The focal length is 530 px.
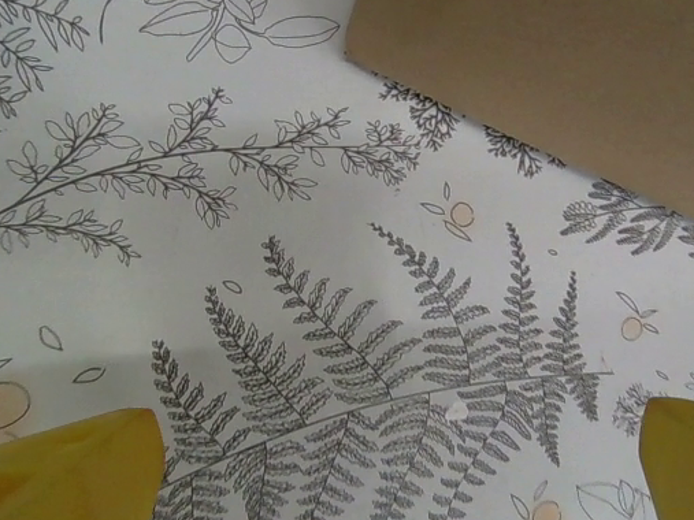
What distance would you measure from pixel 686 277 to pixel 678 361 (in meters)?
0.03

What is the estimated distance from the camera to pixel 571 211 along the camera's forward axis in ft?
0.54

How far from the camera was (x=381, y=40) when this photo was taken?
13.1 centimetres

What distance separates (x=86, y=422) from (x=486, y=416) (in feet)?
0.37

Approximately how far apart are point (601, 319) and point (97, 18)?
0.553ft

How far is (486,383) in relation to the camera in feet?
0.53

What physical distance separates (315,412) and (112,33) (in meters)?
0.11

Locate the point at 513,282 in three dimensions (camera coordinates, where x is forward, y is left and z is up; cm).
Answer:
(16.1, -5.1, -0.7)

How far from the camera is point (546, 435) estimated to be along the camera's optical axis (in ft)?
0.55

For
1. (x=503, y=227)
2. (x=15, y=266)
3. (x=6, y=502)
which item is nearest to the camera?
(x=6, y=502)

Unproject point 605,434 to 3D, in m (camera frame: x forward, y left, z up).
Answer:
(0.172, -0.086, -0.058)

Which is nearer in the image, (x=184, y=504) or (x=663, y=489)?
(x=663, y=489)

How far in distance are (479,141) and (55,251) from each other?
11.6 centimetres

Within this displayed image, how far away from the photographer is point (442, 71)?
132 mm

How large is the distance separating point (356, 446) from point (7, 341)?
0.09 metres

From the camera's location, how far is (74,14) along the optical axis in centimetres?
12.9

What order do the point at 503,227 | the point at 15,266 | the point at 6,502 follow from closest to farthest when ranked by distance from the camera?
the point at 6,502 → the point at 15,266 → the point at 503,227

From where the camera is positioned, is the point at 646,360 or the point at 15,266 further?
the point at 646,360

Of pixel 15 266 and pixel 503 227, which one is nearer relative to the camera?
pixel 15 266

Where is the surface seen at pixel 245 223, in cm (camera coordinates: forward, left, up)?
(14.1, 2.6, 1.0)

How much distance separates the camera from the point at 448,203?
155 mm

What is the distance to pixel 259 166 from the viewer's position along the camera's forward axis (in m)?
0.14

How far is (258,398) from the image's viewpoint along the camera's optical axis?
144mm
